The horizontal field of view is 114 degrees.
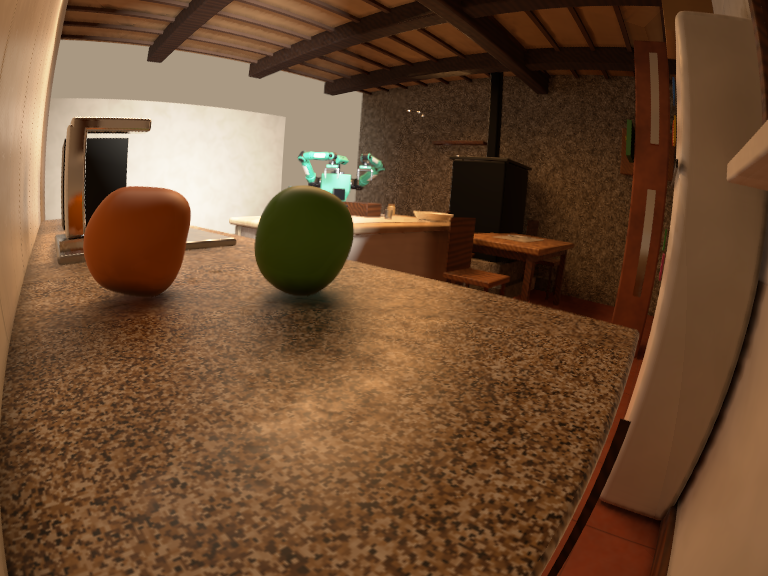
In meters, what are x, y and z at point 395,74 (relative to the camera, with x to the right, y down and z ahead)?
(0.167, -3.098, 5.009)

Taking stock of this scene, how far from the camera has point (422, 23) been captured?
3076 mm

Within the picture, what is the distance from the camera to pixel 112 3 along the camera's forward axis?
7.781 ft

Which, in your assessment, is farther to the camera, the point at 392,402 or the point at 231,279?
the point at 231,279

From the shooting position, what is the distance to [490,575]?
0.493 feet

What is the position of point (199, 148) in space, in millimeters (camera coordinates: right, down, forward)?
(-4188, -3166, 7674)

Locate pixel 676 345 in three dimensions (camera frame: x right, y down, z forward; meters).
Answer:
(0.976, 0.192, 1.019)

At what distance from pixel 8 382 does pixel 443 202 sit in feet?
19.771

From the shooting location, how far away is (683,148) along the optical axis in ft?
3.040

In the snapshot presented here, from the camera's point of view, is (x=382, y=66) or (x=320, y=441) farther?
(x=382, y=66)

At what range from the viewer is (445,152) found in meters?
5.772

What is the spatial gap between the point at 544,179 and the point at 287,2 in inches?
152.49

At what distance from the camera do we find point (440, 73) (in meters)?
4.583

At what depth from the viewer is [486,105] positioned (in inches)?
203.61

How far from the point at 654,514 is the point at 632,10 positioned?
369.3 centimetres

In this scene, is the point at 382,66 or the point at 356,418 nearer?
the point at 356,418

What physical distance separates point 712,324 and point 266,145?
9759mm

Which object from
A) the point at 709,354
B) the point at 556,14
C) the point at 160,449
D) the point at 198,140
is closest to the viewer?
the point at 160,449

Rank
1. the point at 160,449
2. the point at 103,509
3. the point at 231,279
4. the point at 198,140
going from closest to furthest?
the point at 103,509 < the point at 160,449 < the point at 231,279 < the point at 198,140

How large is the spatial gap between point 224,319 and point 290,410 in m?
0.242

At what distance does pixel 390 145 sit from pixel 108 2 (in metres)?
4.997

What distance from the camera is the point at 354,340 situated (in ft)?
1.492

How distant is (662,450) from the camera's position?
1060mm
